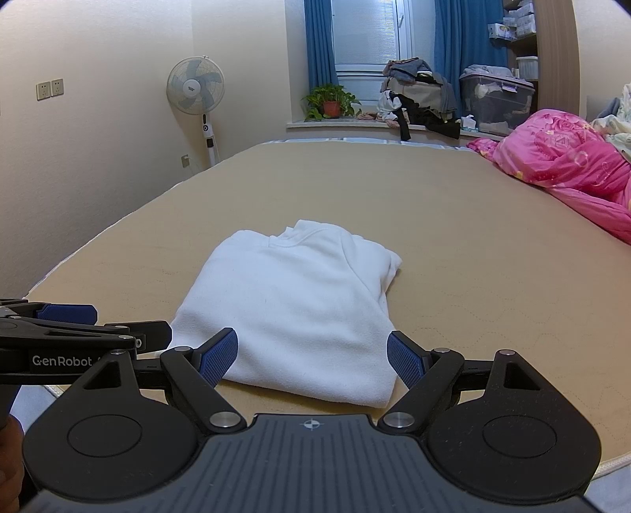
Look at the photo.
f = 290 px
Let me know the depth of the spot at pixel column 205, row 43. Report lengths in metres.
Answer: About 1.747m.
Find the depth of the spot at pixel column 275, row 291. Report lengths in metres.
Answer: About 0.320m.
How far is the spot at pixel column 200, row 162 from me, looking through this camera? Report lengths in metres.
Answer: About 2.163m.
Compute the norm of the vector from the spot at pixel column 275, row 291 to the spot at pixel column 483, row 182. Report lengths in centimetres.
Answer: About 87.1cm.
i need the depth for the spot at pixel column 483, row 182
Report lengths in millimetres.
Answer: About 854mm.
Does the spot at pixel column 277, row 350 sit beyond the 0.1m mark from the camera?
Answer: Yes.
